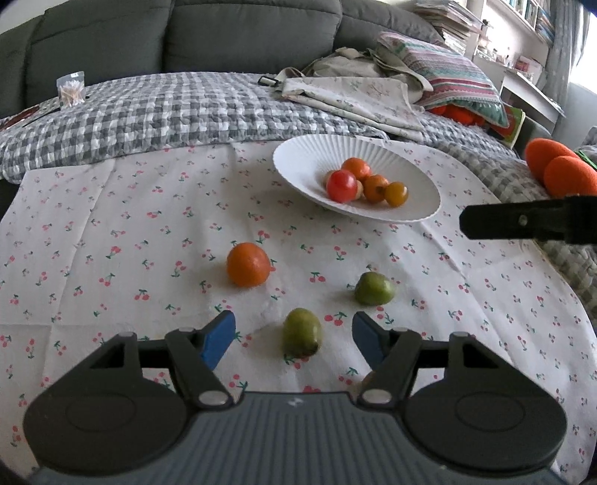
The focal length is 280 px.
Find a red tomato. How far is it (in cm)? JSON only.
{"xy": [340, 187], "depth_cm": 29.4}
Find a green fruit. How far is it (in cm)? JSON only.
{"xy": [301, 330], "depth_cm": 18.1}
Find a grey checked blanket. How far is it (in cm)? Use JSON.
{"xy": [156, 112], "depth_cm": 37.7}
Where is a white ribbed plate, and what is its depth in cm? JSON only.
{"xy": [303, 159], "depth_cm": 35.7}
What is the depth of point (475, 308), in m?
0.23
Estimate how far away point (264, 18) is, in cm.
67.6
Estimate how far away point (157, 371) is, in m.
0.16
